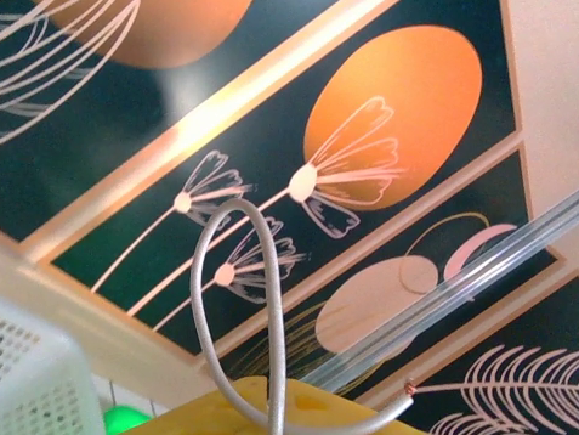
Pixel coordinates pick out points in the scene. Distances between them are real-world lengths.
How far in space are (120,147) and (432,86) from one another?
39.2cm

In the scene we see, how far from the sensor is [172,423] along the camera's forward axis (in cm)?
7.2

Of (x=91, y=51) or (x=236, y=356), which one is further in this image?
(x=236, y=356)

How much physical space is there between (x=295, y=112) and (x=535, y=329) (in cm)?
59.9

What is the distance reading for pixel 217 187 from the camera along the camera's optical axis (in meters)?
0.58

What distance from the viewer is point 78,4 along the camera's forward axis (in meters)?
0.40

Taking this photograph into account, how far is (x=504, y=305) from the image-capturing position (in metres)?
0.90

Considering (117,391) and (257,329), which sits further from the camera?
(257,329)

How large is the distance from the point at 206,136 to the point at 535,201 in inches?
25.59

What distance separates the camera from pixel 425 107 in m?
0.64

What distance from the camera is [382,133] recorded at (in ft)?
2.10

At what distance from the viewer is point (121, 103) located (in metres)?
0.47

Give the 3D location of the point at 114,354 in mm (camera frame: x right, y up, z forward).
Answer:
(-253, -198, 674)

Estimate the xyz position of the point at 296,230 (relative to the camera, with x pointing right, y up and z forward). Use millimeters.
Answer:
(10, -18, 681)

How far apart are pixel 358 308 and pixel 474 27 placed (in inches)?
19.17

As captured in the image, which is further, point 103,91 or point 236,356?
point 236,356

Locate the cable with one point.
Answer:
[199, 312]

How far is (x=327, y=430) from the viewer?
0.07 metres
